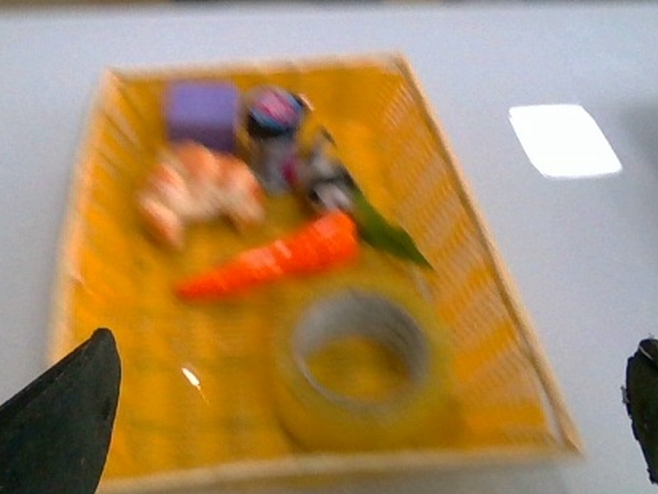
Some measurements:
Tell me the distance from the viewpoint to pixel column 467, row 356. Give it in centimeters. 40.4 centimeters
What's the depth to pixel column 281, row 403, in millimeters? 389 millimeters
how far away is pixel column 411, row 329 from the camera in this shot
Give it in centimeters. 40.9 centimeters
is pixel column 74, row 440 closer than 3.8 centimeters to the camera No
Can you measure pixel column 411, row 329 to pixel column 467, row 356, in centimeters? 3.8 centimeters
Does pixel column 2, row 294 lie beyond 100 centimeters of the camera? No
